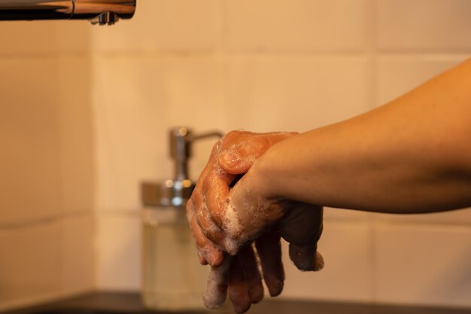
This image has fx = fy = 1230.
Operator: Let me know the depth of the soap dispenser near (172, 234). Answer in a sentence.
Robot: Its depth is about 1184 millimeters.
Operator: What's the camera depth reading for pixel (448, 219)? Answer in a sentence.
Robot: Pixel (448, 219) sits about 1146 millimeters away.
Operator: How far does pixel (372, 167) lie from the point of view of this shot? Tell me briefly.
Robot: Estimated at 762 millimeters.
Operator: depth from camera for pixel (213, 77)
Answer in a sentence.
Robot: Pixel (213, 77) sits about 1199 millimeters away.
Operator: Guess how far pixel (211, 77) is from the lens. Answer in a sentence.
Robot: The depth is 1200 millimeters.
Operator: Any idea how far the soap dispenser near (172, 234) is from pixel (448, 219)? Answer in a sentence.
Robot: They're about 262 millimeters apart.
